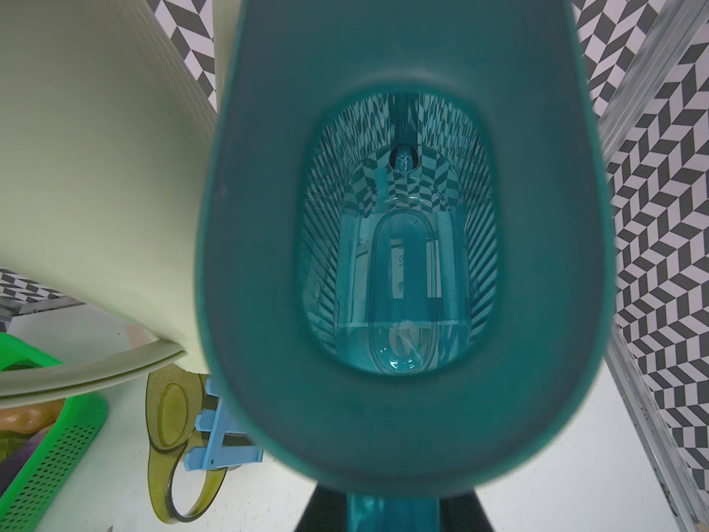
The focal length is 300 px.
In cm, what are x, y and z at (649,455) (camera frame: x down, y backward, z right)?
(25.3, -41.2, 42.3)

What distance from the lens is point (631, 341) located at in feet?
1.564

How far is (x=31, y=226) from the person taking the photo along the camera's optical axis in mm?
96

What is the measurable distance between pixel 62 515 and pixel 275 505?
1.067 ft

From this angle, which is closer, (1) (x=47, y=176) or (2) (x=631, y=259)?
(1) (x=47, y=176)

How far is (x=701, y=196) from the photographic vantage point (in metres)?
0.350

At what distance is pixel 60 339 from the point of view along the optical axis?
1.918 feet

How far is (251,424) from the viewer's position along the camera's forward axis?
7.0cm

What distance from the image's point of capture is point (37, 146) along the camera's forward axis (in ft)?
0.271

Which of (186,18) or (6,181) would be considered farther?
(186,18)

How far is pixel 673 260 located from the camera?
1.295 ft

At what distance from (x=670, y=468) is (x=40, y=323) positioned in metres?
1.112

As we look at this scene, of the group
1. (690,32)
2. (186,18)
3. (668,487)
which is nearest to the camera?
(186,18)

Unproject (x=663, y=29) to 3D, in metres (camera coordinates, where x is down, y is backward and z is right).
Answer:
(-0.250, -0.335, 0.349)

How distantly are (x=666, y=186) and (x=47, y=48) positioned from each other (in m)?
0.586

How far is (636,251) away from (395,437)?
22.34 inches

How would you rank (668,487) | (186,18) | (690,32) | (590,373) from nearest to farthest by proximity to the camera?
(590,373) < (186,18) < (690,32) < (668,487)

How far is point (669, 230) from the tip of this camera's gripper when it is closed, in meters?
0.525

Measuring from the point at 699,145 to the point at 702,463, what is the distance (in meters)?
0.385

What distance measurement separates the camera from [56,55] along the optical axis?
7.6 cm

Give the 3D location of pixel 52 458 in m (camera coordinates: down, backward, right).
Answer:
(0.259, -0.432, -0.438)

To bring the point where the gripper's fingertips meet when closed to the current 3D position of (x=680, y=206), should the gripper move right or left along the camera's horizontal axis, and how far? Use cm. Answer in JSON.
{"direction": "right", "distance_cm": 41.3}

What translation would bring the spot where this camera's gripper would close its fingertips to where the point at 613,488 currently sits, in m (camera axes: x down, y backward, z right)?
(0.226, -0.294, 0.341)

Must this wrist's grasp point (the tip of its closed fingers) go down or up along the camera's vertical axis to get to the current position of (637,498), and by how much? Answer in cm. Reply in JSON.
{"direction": "down", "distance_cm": 23.5}

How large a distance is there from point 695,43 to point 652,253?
0.240m

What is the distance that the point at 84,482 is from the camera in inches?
18.04

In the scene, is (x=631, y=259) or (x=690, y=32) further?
(x=631, y=259)
